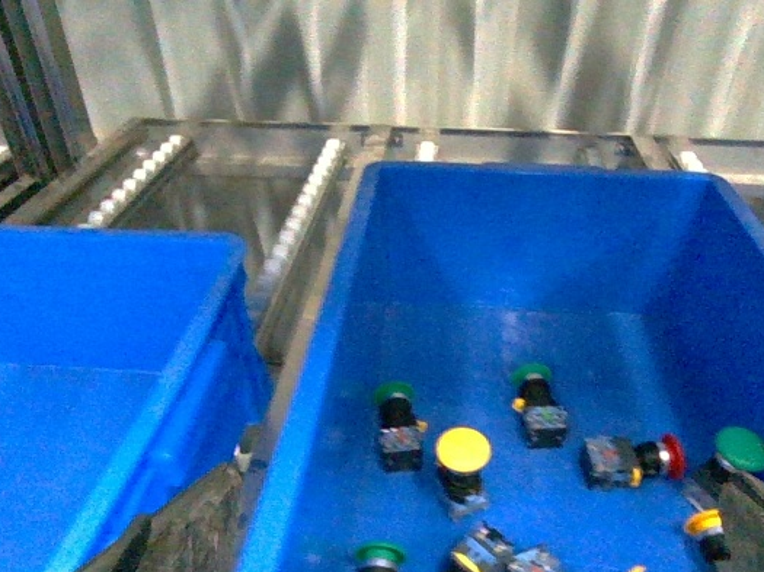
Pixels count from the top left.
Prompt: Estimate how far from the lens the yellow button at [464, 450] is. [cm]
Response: 43.2 cm

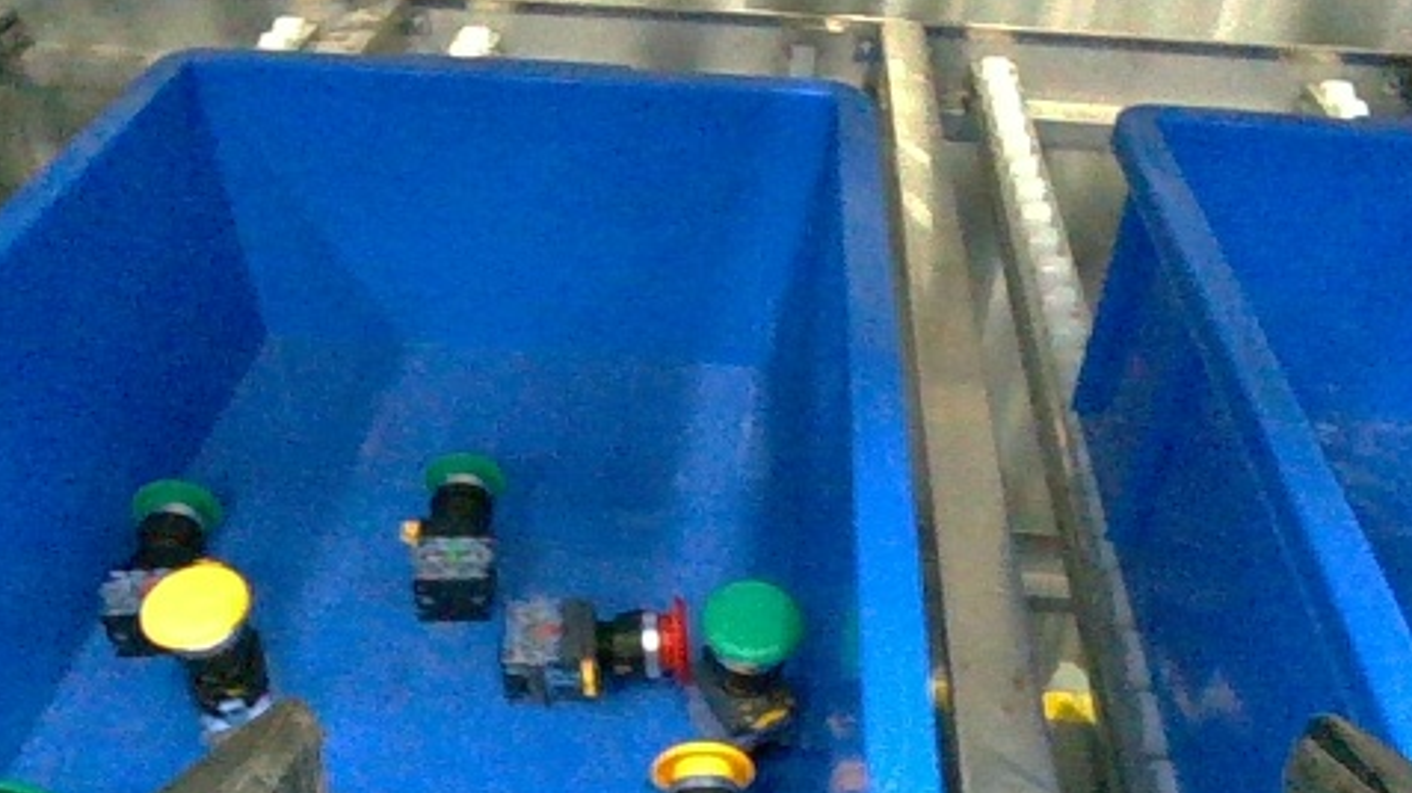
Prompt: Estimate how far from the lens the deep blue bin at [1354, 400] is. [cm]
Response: 66.9 cm

